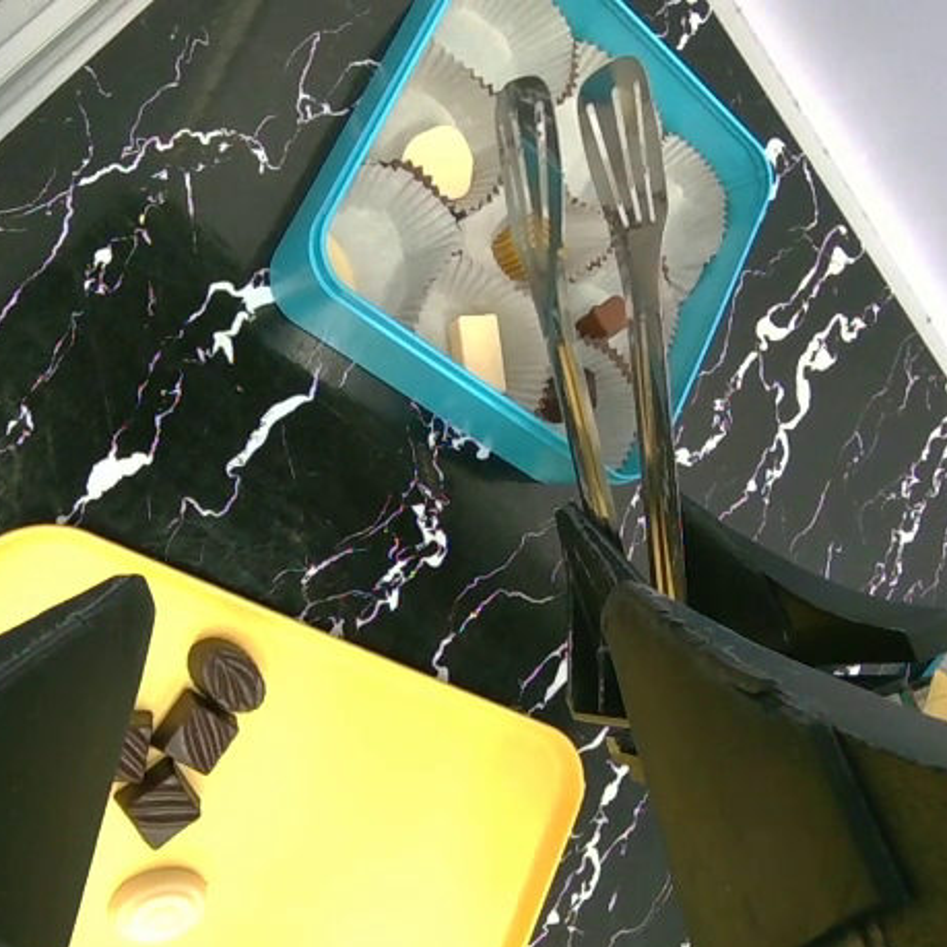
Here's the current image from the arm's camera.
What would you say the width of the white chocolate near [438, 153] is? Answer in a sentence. It measures about 1.2in.
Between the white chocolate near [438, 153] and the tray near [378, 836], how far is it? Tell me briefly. Looks like 12.1in.
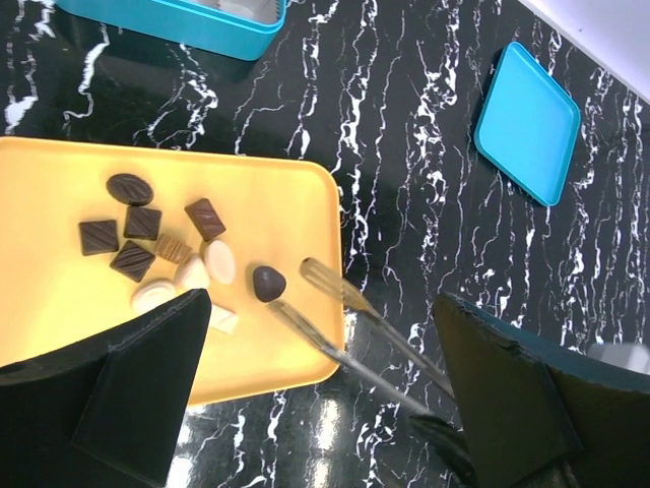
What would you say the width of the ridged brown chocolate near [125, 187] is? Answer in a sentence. It measures about 0.9in.
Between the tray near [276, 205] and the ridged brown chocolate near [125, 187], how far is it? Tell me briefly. Looks like 5.3in.
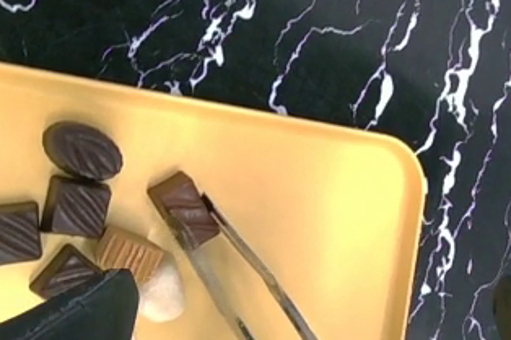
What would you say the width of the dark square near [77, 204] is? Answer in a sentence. It measures about 1.0in.
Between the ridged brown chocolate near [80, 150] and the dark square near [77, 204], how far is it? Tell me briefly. Looks like 0.9in.
